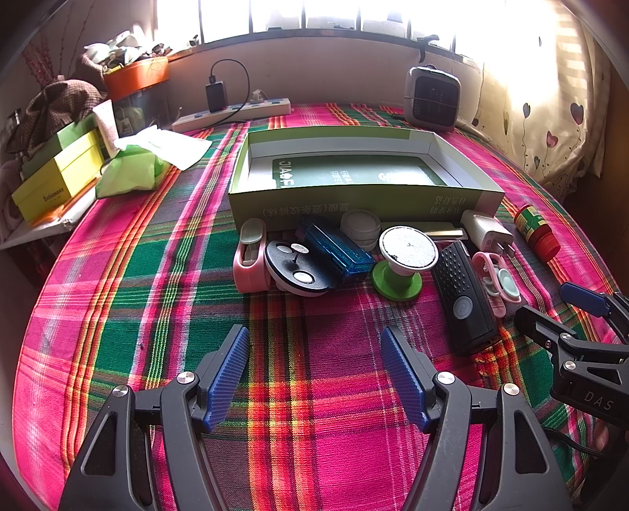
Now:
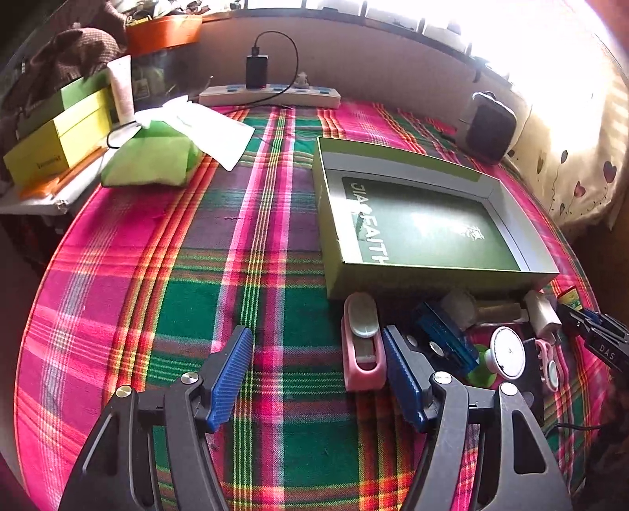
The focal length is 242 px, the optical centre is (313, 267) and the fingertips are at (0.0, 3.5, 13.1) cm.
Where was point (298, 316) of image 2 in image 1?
[216, 249]
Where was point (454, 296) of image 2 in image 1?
[350, 215]
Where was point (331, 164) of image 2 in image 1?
[264, 152]
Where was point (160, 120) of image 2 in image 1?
[134, 144]
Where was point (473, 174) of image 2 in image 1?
[405, 132]
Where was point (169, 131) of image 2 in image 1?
[140, 150]
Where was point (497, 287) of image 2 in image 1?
[420, 209]
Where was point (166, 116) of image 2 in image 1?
[140, 142]
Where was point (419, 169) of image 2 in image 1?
[349, 139]
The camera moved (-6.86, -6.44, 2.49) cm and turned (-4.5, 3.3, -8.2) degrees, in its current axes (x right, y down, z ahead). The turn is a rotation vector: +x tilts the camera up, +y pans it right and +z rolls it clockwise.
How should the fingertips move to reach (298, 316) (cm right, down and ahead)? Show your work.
Same point in image 1: (216, 249)
Lens distortion: small
Corrected for the turn = (216, 249) rotated by (4.5, -3.3, 8.2) degrees = (203, 214)
Parallax in y = 214 - 316 = -102 px
Pixels from centre = 214 - 267 = -53 px
Depth = (focal length × move down - pixels from centre × move ahead) / parallax = (242 × (-6.44) - (-53) × 2.49) / (-102) = (-1558.48 - (-131.97)) / (-102) = -1426.51 / (-102) = 14.0 cm
Right of the camera = (x - centre x) × depth / focal length = (298 - 313) × 14.0 / 242 = -0.9 cm
Down from the camera = (y - centre y) × depth / focal length = (316 - 267) × 14.0 / 242 = 2.8 cm
Offset = (right, down, depth) - fingertips = (-0.9, 2.8, 14.0) - (0.0, 3.5, 13.1) = (-0.9, -0.7, 0.9) cm
Between the fingers? maybe
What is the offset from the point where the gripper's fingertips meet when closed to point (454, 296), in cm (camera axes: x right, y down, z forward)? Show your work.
Same point in image 1: (350, 215)
Lens distortion: too large to triangulate
Depth by eye ≈ 13.6 cm
Right of the camera ≈ 9.0 cm
Down from the camera ≈ 1.9 cm
Offset = (right, down, depth) - fingertips = (9.0, 1.9, 13.6) - (0.0, 3.5, 13.1) = (9.0, -1.6, 0.5) cm
Between the fingers? no
